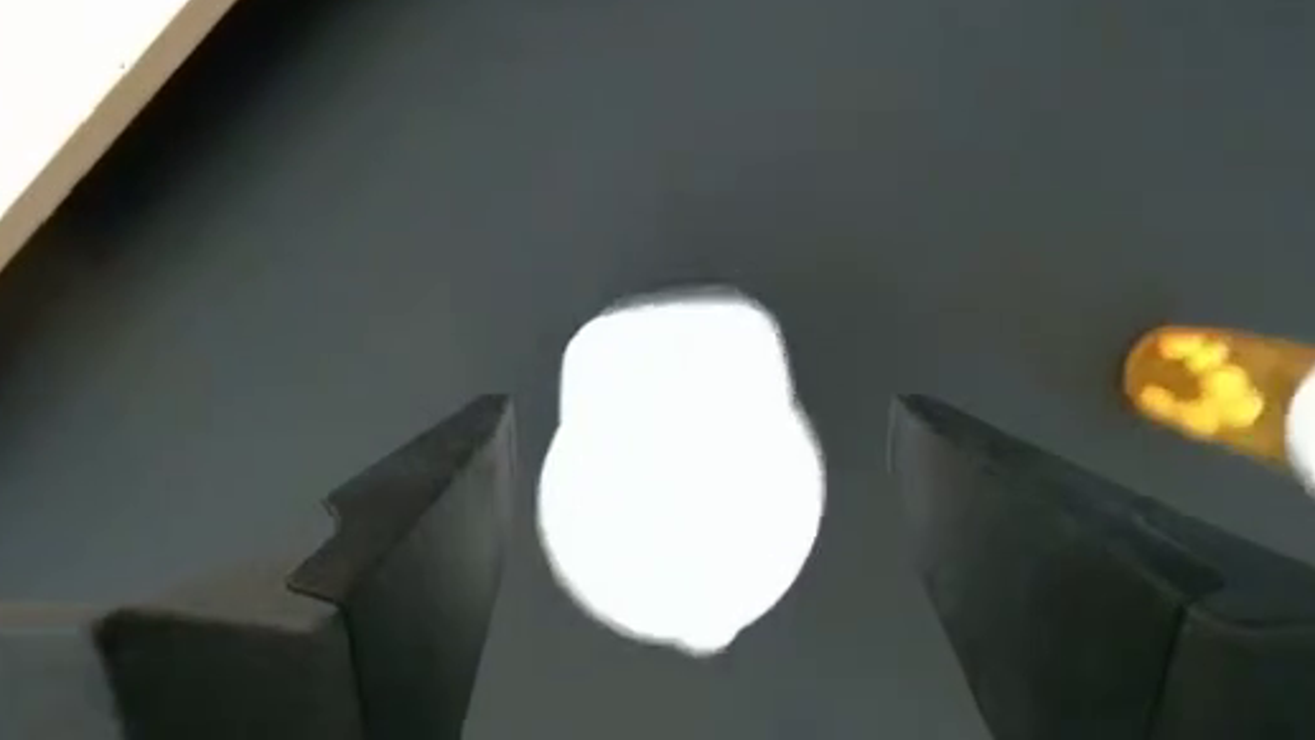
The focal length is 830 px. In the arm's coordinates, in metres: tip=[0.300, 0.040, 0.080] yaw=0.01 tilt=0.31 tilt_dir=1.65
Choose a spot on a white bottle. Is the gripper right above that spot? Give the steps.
White bottle: at (675, 459)
Going straight down, the gripper lands at: (691, 416)
Offset right in the image ≈ -0.002 m
Offset up in the image ≈ -0.006 m
Image right, in the arm's axes = (cos(yaw), sin(yaw)) = (cos(0.01), sin(0.01)) = (1.000, 0.010)
Image up, in the arm's axes = (-sin(yaw), cos(yaw)) = (-0.010, 1.000)
Move = offset right · image right + offset up · image up = -0.002 · (1.000, 0.010) + (-0.006) · (-0.010, 1.000) = (-0.002, -0.006) m
New position = tip + move = (0.300, 0.040) + (-0.002, -0.006) = (0.298, 0.034) m
Distance to move = √((-0.002)² + (-0.006)²) = 0.006 m
Lined up (within 0.02 m)? 0.006 < 0.02, so yes
